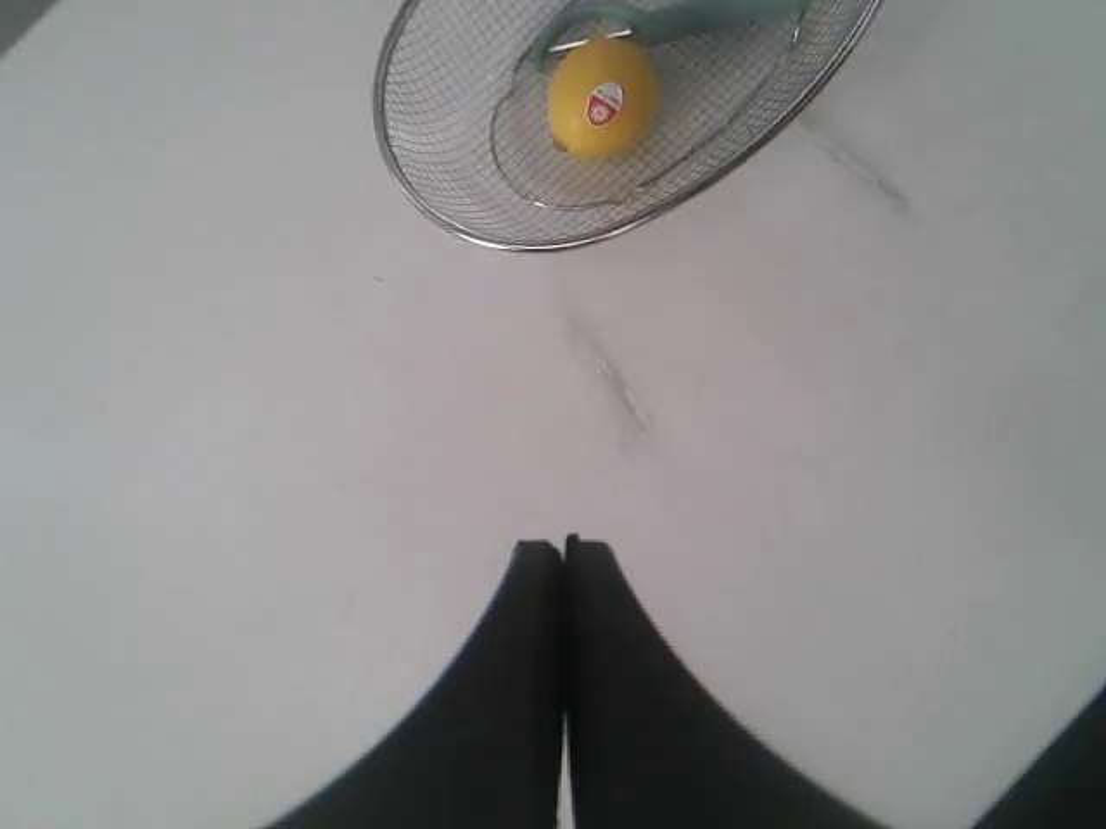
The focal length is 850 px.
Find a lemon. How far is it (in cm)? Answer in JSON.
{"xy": [605, 87], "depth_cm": 43.8}
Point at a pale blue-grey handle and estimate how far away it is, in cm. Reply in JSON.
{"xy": [654, 26], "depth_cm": 48.4}
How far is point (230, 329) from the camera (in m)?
0.521
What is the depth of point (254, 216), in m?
0.538
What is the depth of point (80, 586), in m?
0.495
